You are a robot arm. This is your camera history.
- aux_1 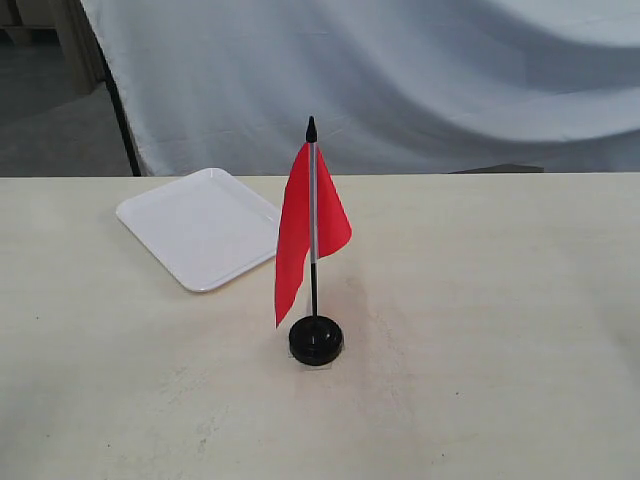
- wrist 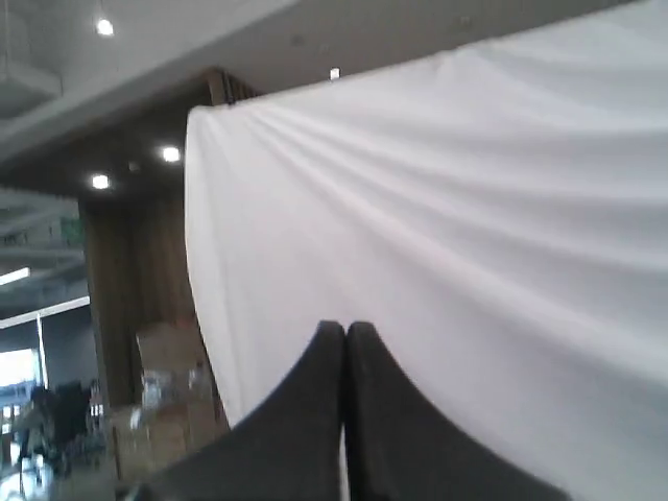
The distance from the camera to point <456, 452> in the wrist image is seven centimetres.
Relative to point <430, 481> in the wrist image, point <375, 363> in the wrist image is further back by four centimetres.
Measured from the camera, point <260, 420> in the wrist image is eight centimetres away.
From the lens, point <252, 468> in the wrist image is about six centimetres away.
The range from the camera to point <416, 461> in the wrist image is six centimetres.
